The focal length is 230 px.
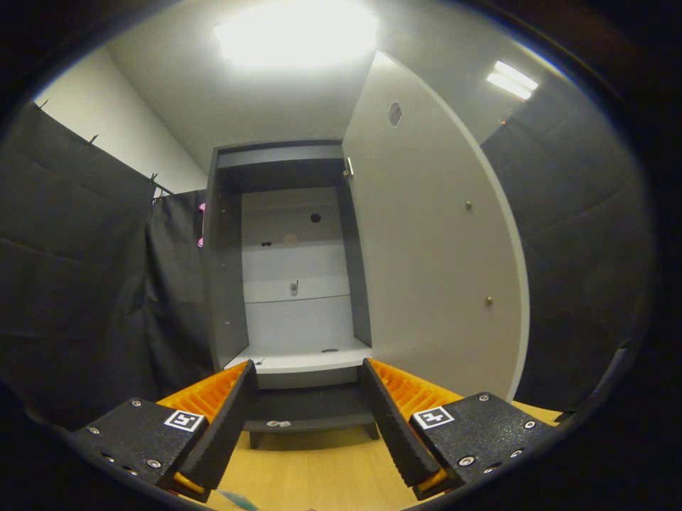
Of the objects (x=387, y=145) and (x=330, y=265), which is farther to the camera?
(x=330, y=265)

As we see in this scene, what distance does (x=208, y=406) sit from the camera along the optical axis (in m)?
0.074

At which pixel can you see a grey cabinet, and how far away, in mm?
(225, 283), 512 mm

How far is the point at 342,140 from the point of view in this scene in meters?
0.601

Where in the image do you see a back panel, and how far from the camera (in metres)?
[296,283], 0.724 metres

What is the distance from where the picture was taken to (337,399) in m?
0.524

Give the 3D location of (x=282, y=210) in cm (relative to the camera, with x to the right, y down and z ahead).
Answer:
(-20.2, -18.4, 78.6)

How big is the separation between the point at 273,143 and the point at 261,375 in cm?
79.2

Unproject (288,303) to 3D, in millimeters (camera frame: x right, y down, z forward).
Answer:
(-162, 172, 702)

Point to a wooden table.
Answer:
[315, 461]

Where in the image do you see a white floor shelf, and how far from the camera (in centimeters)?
(307, 360), 47.3 centimeters

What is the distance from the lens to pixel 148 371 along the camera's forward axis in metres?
0.632

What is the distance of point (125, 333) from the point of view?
615 mm

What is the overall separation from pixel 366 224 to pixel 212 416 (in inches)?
18.17

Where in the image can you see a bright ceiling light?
[296, 32]

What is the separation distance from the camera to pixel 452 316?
23.8cm

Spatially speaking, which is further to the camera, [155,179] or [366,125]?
[155,179]

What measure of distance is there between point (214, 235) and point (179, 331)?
2.207 feet

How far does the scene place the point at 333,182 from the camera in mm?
773

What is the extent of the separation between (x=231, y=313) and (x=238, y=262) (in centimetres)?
20.0

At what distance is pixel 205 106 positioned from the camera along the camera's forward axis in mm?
1498
